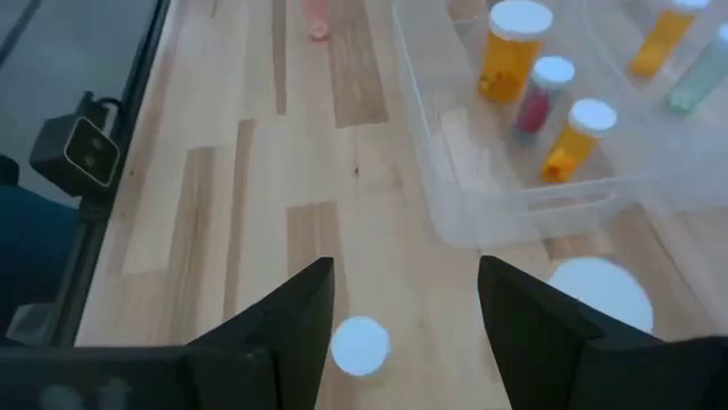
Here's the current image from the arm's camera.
Q: How far into the scene is point x=688, y=121, counting from the camera? (in centimetres)
A: It's about 29.9 centimeters away.
Q: Give me the depth of point x=325, y=183. (in centimetres)
A: Point x=325, y=183 sits about 28.9 centimeters away.
Q: depth from camera for point x=393, y=386
(in centimetres)
A: Its depth is about 21.1 centimeters.
Q: Point x=700, y=247 closer than 10 centimeters to the lens?
A: No.
Q: Which is the more faraway one, point x=691, y=256 or point x=225, y=30?
A: I'd go with point x=225, y=30.
Q: How far into the scene is point x=74, y=292, counting from the camera? (in centimetres)
A: 25.2 centimeters or so.
